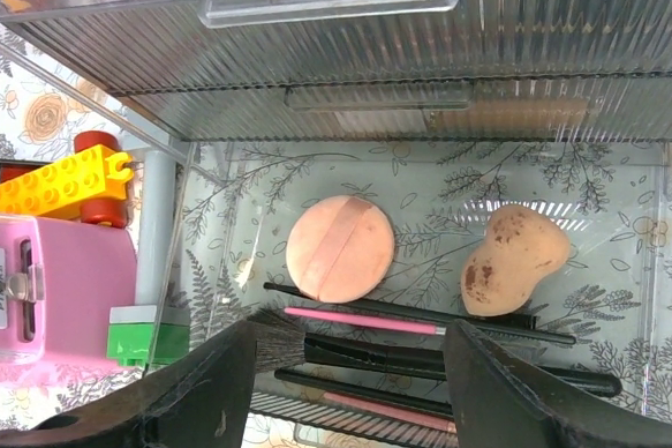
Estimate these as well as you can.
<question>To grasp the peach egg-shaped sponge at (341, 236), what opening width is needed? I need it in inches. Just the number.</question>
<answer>2.4</answer>
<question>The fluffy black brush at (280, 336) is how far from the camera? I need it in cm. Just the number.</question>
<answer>26.4</answer>
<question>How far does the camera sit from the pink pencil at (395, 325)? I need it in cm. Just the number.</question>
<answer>25.8</answer>
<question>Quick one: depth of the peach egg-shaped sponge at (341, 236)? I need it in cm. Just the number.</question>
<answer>26.4</answer>
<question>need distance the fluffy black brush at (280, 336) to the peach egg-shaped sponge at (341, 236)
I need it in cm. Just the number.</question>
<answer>6.2</answer>
